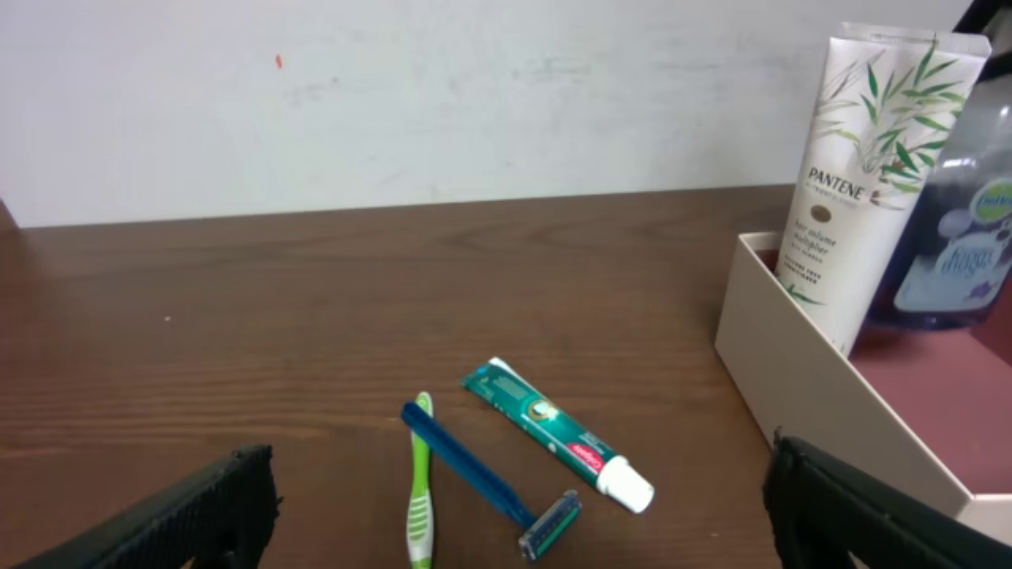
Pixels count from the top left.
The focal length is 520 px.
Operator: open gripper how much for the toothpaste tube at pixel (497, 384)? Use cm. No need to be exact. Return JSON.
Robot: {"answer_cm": 2}
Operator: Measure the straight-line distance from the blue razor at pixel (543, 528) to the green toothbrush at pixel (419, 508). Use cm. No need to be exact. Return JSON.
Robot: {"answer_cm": 6}
